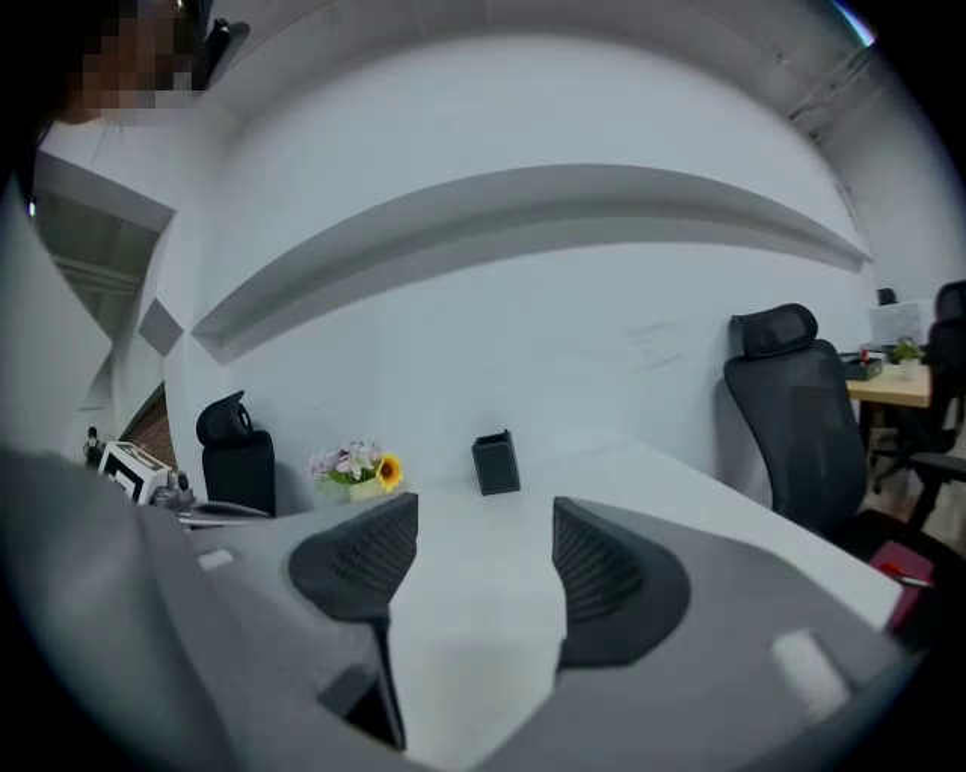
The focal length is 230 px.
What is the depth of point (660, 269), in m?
0.540
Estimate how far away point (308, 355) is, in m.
0.625
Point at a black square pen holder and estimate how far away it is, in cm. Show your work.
Location: (494, 457)
Edge pixels: (476, 467), (515, 459)
Span in the image = sqrt((515 - 476)^2 + (467 - 459)^2) = 40 px
Actual span: about 8.5 cm
Depth = focal length * actual span / span in the image = 230 * 8.5 / 40 = 48.9 cm
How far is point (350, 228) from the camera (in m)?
0.480
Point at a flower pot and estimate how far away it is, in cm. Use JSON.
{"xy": [370, 489], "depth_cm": 49.0}
